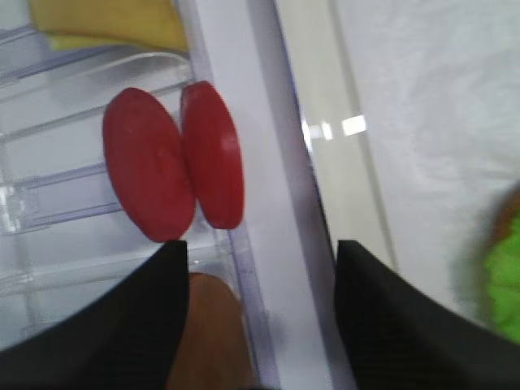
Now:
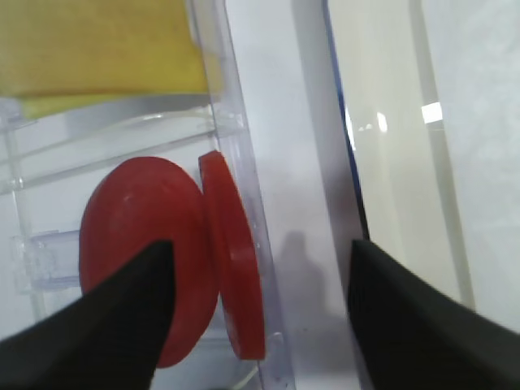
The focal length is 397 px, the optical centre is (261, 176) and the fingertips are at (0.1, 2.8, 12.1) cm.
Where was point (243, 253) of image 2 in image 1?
[231, 142]
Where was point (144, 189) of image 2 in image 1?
[142, 111]
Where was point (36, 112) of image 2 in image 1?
[57, 47]
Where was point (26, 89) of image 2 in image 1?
[54, 26]
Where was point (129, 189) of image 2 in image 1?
[133, 110]
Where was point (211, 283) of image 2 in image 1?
[190, 192]
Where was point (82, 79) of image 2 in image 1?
[93, 24]
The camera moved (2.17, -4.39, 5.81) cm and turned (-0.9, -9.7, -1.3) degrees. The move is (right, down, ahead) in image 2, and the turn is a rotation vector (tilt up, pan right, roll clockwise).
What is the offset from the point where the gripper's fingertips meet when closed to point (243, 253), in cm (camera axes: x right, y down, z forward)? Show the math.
In image 1: (231, 142)
Lens distortion: small
Corrected for the turn = (231, 142) rotated by (0.9, 9.7, 1.3) degrees = (299, 136)
Disparity in y = 136 - 253 = -117 px
Pixels from centre = 136 - 176 = -40 px
Depth = (focal length × move down - pixels from centre × move ahead) / disparity = (397 × (-4.39) - (-40) × 5.81) / (-117) = (-1742.83 - (-232.4)) / (-117) = -1510.43 / (-117) = 12.9 cm
Right of the camera = (x - centre x) × depth / focal length = (243 - 261) × 12.9 / 397 = -0.6 cm
Down from the camera = (y - centre y) × depth / focal length = (253 - 176) × 12.9 / 397 = 2.5 cm
Offset = (right, down, depth) - fingertips = (-0.6, 2.5, 12.9) - (0.1, 2.8, 12.1) = (-0.7, -0.3, 0.8) cm
If I closed now, would that point be between the fingertips? maybe
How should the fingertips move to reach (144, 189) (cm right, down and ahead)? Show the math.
In image 1: (142, 111)
Lens distortion: small
Corrected for the turn = (142, 111) rotated by (0.9, 9.7, 1.3) degrees = (214, 105)
Disparity in y = 105 - 189 = -84 px
Pixels from centre = 105 - 176 = -71 px
Depth = (focal length × move down - pixels from centre × move ahead) / disparity = (397 × (-4.39) - (-71) × 5.81) / (-84) = (-1742.83 - (-412.51)) / (-84) = -1330.32 / (-84) = 15.8 cm
Right of the camera = (x - centre x) × depth / focal length = (144 - 261) × 15.8 / 397 = -4.7 cm
Down from the camera = (y - centre y) × depth / focal length = (189 - 176) × 15.8 / 397 = 0.5 cm
Offset = (right, down, depth) - fingertips = (-4.7, 0.5, 15.8) - (0.1, 2.8, 12.1) = (-4.8, -2.3, 3.7) cm
If I closed now, would that point be between the fingertips? no
